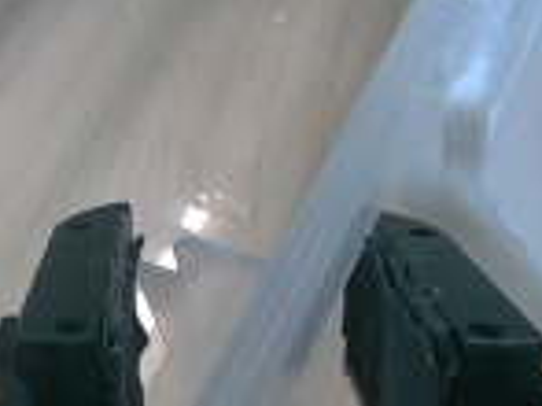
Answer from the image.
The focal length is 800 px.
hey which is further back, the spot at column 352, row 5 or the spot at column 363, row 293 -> spot at column 352, row 5
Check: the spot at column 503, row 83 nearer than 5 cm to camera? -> no
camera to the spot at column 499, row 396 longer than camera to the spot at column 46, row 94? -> no
